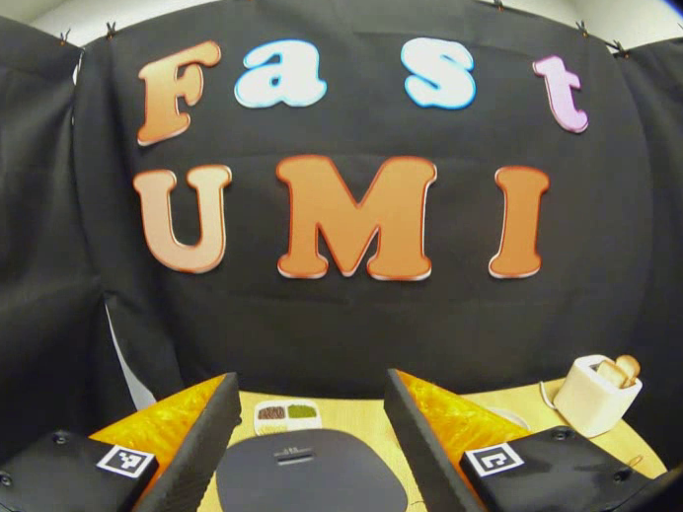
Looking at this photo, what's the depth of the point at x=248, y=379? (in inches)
It's 32.3 in away.
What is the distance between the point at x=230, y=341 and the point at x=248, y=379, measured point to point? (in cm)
Roughly 14.5 cm.
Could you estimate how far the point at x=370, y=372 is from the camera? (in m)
Somewhere near 0.768 m.
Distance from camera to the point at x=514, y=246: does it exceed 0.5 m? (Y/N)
Y
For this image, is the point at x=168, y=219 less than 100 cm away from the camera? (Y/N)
Y
